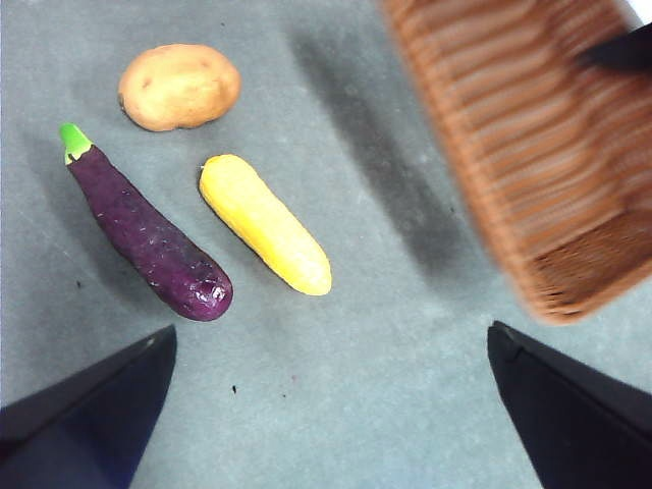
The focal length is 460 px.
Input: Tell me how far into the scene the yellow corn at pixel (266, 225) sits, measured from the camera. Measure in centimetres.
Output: 33.9 centimetres
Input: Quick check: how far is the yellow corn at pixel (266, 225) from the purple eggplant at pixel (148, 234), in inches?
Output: 3.2 inches
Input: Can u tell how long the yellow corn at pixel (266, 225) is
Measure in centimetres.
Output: 13.6 centimetres
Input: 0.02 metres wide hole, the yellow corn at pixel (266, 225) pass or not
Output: no
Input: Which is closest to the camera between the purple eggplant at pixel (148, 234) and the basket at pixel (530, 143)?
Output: the purple eggplant
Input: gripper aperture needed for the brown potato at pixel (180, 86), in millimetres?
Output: 63 millimetres
